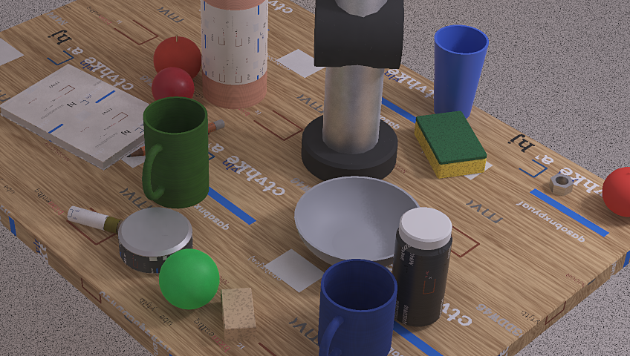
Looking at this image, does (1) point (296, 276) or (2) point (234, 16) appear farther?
(2) point (234, 16)

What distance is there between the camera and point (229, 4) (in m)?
1.578

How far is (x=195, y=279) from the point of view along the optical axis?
134.4 centimetres

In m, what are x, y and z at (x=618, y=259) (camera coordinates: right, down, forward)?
(0.360, 0.096, 1.481)

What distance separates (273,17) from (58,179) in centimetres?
47.2

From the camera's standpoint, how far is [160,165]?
1.481 meters

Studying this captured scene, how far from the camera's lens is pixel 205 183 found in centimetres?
152.3

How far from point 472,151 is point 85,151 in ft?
1.604

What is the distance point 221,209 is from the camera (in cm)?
152.0

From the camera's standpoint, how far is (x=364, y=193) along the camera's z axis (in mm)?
1512

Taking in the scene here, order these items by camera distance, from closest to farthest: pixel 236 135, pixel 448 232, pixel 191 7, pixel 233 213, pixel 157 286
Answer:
pixel 448 232
pixel 157 286
pixel 233 213
pixel 236 135
pixel 191 7

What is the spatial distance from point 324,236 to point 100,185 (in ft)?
0.953

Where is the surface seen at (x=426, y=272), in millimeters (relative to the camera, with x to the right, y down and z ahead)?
(118, 100, 1319)

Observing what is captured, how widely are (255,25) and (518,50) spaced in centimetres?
152.4

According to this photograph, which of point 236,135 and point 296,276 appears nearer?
point 296,276

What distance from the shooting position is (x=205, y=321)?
1.373 metres

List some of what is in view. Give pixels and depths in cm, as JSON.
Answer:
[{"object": "mug", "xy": [356, 294], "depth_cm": 136.5}, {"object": "jar", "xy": [421, 265], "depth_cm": 131.3}]

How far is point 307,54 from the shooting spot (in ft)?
5.878
